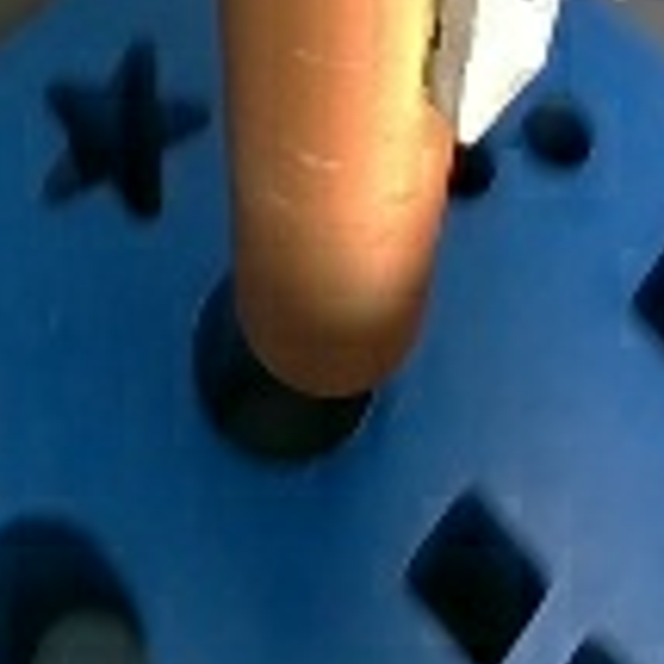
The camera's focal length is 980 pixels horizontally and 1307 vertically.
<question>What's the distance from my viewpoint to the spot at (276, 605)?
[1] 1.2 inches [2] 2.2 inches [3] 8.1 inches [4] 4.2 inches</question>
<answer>3</answer>
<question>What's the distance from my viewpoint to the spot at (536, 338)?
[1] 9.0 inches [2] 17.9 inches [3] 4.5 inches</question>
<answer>1</answer>
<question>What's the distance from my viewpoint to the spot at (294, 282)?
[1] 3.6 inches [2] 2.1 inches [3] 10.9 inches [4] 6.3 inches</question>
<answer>4</answer>
